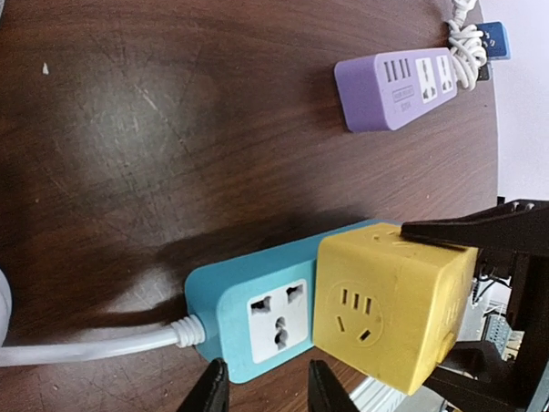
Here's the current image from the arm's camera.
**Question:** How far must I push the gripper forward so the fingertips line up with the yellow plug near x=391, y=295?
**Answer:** 1.0 inches

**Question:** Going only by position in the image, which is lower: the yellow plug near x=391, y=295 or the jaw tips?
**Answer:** the jaw tips

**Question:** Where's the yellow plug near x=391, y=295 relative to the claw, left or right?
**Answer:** right

